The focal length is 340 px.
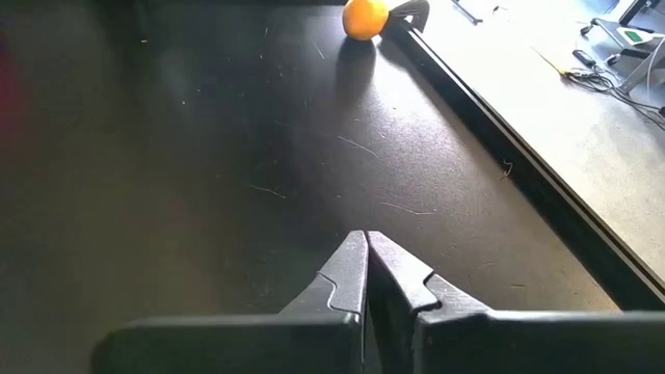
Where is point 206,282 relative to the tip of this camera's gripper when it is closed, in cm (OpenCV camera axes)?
(-9.7, 4.3, 11.0)

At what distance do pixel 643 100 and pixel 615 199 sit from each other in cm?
131.4

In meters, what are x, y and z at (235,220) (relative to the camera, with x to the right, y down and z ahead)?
(-0.077, 0.024, 0.253)

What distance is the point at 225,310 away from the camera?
21.1 centimetres

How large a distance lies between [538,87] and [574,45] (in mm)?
996

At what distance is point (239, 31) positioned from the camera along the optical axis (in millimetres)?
426

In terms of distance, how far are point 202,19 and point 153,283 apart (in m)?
0.354

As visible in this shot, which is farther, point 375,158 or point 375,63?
point 375,63

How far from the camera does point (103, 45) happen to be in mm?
356

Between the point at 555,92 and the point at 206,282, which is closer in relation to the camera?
the point at 206,282

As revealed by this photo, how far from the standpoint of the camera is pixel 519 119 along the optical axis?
1.978m

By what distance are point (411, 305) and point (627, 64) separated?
355.6 cm

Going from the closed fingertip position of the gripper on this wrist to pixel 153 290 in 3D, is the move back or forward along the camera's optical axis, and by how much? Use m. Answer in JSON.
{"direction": "forward", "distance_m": 0.101}

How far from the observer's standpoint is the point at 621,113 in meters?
2.264

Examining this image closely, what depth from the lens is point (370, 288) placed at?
0.089 metres

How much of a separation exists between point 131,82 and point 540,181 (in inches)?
16.31

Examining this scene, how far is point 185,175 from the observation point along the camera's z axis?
27.0cm

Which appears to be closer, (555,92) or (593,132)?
(593,132)

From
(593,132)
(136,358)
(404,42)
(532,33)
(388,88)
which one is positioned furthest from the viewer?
(532,33)

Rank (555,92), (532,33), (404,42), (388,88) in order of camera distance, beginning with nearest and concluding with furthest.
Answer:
(388,88)
(404,42)
(555,92)
(532,33)

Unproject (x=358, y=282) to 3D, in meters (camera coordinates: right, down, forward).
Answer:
(0.004, 0.020, 0.071)

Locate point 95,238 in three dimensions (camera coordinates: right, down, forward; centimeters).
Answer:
(-16.3, 3.3, 22.4)

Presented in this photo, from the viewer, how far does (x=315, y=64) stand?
409mm

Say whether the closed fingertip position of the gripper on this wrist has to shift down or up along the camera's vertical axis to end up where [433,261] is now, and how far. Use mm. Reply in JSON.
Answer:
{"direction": "down", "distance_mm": 39}

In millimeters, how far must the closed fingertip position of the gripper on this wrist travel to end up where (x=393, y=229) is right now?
172

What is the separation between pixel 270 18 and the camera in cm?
46.5

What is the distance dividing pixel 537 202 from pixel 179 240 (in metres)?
0.322
